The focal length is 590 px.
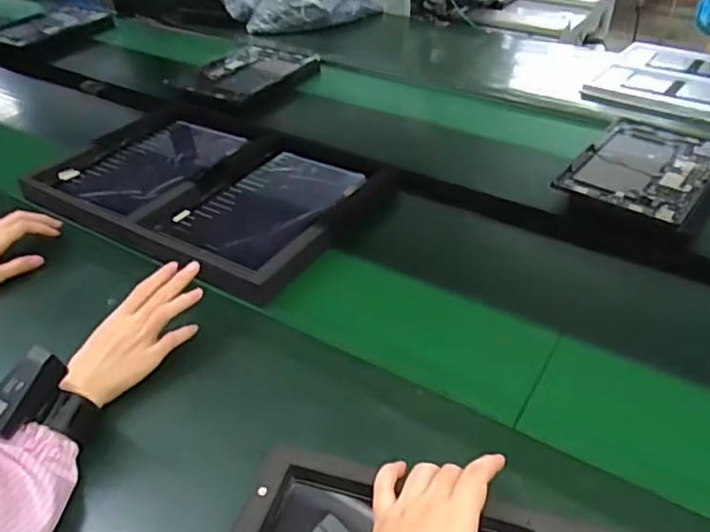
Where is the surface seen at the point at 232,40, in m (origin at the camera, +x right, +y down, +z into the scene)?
(-0.288, -0.530, 1.401)

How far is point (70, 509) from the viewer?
0.479m

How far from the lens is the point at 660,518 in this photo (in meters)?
0.449

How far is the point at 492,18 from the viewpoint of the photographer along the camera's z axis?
5.041ft

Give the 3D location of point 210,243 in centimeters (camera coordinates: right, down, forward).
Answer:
(-16.9, -2.7, 70.0)

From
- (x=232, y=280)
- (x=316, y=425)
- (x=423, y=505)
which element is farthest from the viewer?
(x=232, y=280)

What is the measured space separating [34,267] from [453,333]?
0.486m

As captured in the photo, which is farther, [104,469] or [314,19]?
[314,19]

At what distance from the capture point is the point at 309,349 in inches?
22.64

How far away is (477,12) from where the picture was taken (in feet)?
5.079

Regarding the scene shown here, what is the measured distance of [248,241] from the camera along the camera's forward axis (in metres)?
0.689

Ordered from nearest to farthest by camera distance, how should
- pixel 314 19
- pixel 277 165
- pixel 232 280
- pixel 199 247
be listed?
pixel 232 280, pixel 199 247, pixel 277 165, pixel 314 19

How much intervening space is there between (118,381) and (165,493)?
0.113m

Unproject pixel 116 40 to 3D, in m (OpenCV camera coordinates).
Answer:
(-0.514, -0.486, 1.294)

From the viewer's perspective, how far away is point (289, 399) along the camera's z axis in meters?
0.545

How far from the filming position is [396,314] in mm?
613

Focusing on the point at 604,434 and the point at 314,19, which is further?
the point at 314,19

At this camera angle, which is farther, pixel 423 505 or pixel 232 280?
pixel 232 280

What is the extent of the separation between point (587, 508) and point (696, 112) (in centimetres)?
80.1

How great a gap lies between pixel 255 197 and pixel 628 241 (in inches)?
18.89

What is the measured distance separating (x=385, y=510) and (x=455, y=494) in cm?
5.1

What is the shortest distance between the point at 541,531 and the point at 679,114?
0.840 meters

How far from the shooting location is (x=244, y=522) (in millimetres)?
428
